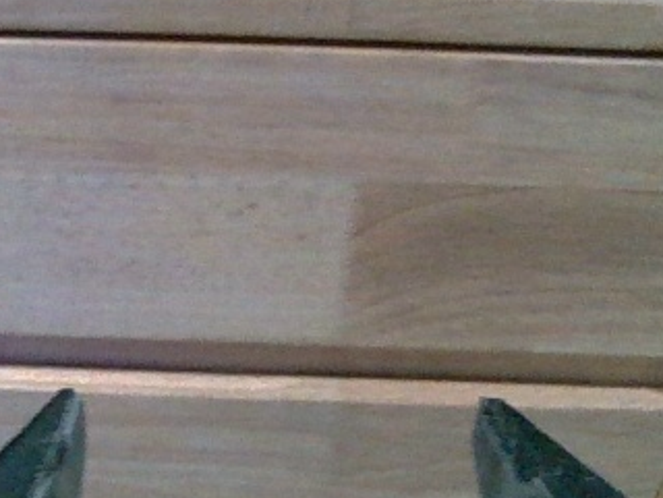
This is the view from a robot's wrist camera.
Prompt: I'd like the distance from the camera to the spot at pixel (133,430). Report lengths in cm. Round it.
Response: From the viewpoint of this photo, the spot at pixel (133,430) is 37 centimeters away.

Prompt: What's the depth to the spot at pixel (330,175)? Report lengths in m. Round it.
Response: The distance between the lens and the spot at pixel (330,175) is 0.31 meters.

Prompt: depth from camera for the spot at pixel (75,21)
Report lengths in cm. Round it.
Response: From the lens, the spot at pixel (75,21) is about 27 centimeters away.

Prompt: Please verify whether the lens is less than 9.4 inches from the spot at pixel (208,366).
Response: no

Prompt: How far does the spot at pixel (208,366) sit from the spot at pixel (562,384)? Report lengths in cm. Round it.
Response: From the spot at pixel (562,384) to the spot at pixel (208,366) it is 16 centimeters.

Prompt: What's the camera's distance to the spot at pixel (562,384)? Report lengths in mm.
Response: From the lens, the spot at pixel (562,384) is about 397 millimeters away.

